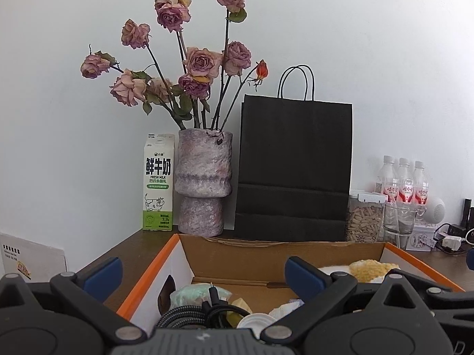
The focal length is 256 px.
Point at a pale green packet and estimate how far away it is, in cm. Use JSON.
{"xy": [193, 293], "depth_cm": 22.4}
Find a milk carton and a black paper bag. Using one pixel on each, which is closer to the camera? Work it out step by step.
Milk carton: at (159, 182), depth: about 59.6 cm
Black paper bag: at (296, 172), depth: about 52.7 cm
Depths: 52.7 < 59.6
Answer: black paper bag
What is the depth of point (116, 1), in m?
0.634
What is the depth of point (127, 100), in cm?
45.8
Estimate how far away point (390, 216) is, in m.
0.486
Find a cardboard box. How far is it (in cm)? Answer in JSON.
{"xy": [240, 261], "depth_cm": 35.1}
